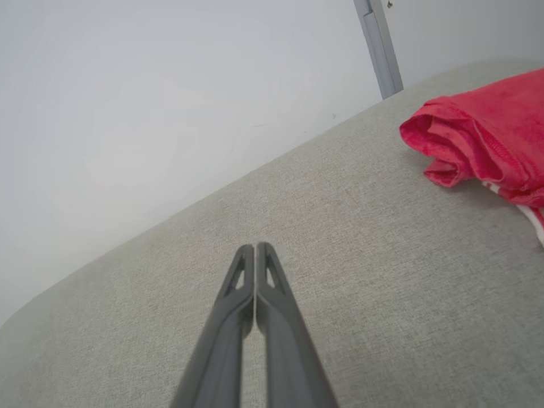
From the lens, the garment at x=522, y=130 is about 19.3 centimetres away.
Going straight from the garment at x=522, y=130 to pixel x=416, y=373 covers 17.2 centimetres.
The camera is separated from pixel x=416, y=373 by 15.4 centimetres.
Between pixel x=66, y=68 and pixel x=166, y=394, the one more in the foreground is pixel x=166, y=394.
In this photo, of pixel x=434, y=178 and pixel x=211, y=114, the more distant one is pixel x=211, y=114.
Between pixel x=421, y=111 and pixel x=63, y=363, the one that lies farther from the camera is pixel x=63, y=363.
The distance of pixel x=166, y=394 from pixel x=66, y=68 is about 52.7 centimetres.
